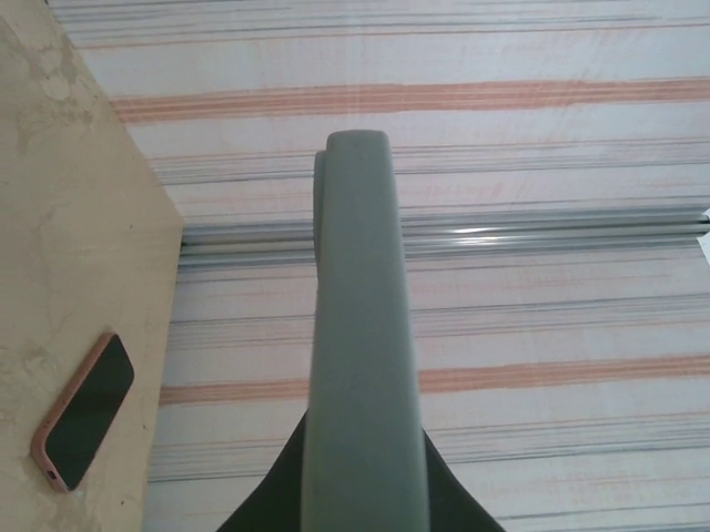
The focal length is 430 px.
the pink-rimmed phone at 70,435 actual length ... 14.7 cm
the pink-rimmed phone at 70,435 camera depth ... 38.4 cm
the phone case at 38,451 camera distance ... 34.9 cm
